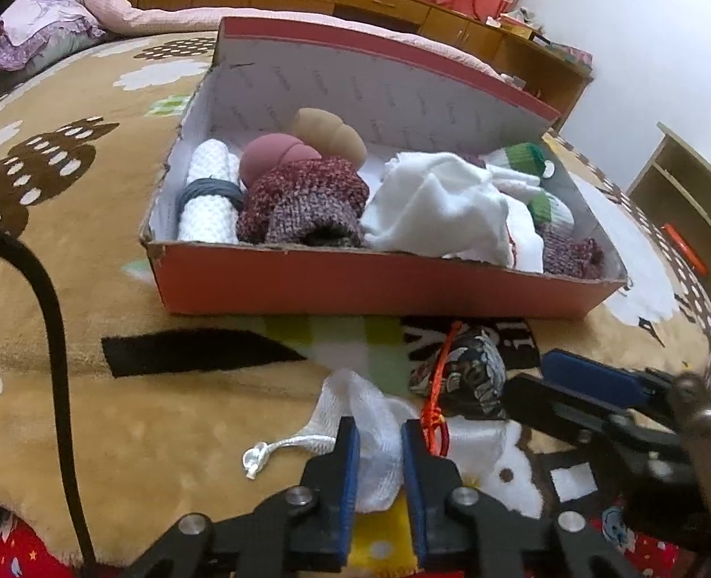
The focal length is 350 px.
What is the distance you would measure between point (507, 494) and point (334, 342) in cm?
10.9

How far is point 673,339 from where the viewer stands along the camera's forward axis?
267mm

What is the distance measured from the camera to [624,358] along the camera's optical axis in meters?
0.209

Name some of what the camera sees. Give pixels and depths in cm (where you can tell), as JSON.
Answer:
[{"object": "red box", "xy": [367, 283], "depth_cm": 14.2}, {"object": "white mesh pouch", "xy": [373, 412]}]

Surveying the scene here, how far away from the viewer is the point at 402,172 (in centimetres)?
11.6

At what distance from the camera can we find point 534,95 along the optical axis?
1831mm

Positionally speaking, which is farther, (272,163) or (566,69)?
(566,69)

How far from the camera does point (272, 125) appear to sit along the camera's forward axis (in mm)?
238

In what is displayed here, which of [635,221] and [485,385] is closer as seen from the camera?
[485,385]

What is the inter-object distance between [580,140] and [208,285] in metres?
2.213

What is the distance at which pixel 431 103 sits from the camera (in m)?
0.239

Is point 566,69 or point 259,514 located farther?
point 566,69

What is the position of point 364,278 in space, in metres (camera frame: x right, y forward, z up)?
(0.004, 0.138, 0.004)

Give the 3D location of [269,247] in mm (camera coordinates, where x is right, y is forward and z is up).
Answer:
(-29, 116, 15)

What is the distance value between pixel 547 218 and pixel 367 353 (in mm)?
171

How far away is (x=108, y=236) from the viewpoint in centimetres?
15.6

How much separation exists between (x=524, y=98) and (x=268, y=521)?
0.310 meters

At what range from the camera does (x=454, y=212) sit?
0.355ft
